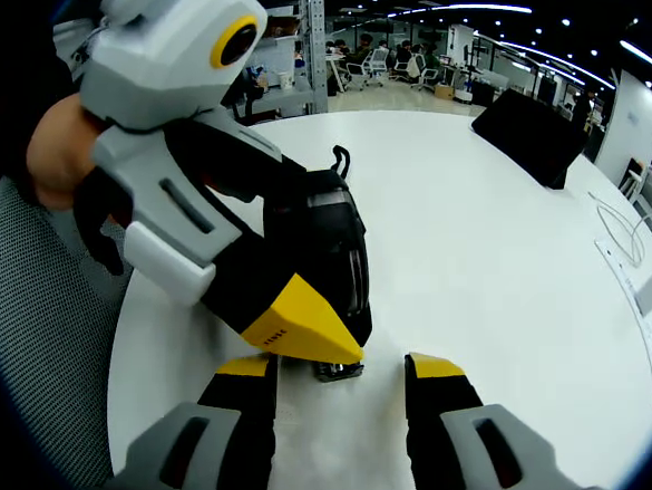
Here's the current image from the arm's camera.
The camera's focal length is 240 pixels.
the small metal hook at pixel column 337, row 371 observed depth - 4.6 inches.
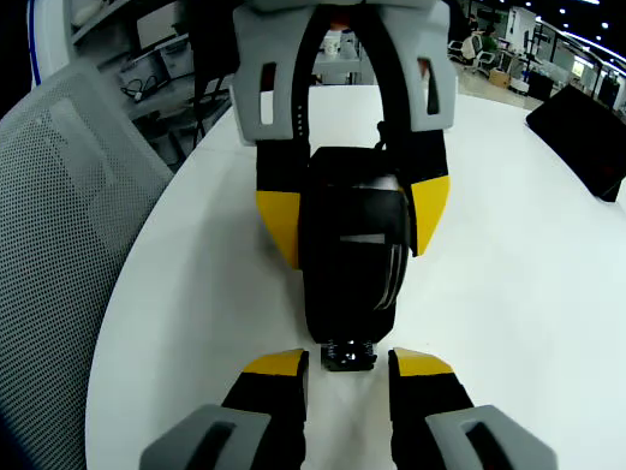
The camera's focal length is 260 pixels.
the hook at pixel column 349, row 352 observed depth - 4.6 inches.
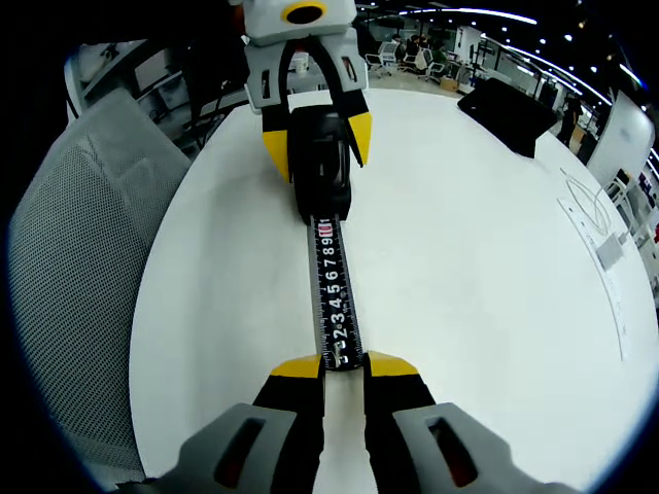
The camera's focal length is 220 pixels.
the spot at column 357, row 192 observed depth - 8.1 inches.
